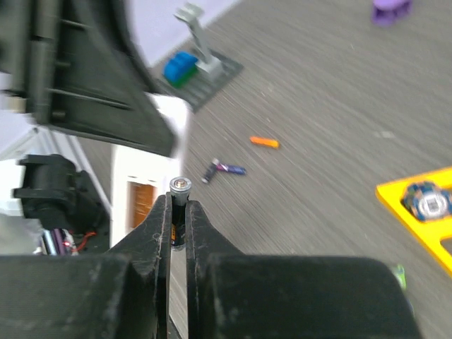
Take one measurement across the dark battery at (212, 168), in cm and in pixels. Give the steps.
Real size ≈ 4.2 cm
Edges: (205, 183), (217, 159)
Size in pixels = √((217 − 205)² + (183 − 159)²) = 27 px
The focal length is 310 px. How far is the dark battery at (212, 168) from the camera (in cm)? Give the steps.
Distance = focal length × real size / size in pixels = 310 × 4.2 / 27 = 48.2 cm
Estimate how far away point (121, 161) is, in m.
0.209
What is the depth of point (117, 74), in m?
0.178
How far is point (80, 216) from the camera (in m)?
0.450
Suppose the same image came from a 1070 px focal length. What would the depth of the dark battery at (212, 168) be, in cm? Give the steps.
Distance = focal length × real size / size in pixels = 1070 × 4.2 / 27 = 166.4 cm
